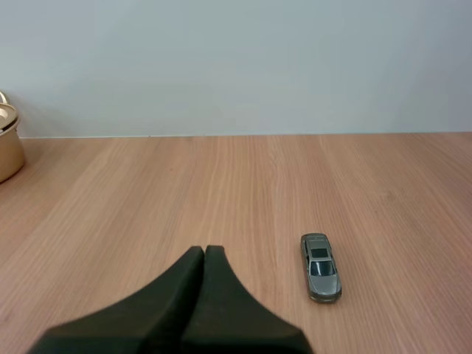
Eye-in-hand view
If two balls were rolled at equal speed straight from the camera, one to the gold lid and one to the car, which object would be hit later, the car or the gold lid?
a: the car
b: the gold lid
b: the gold lid
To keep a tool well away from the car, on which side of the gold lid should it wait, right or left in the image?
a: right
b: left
b: left
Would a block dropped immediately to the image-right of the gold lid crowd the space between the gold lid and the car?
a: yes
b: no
a: yes
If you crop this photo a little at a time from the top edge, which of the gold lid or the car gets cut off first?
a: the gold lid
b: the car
a: the gold lid
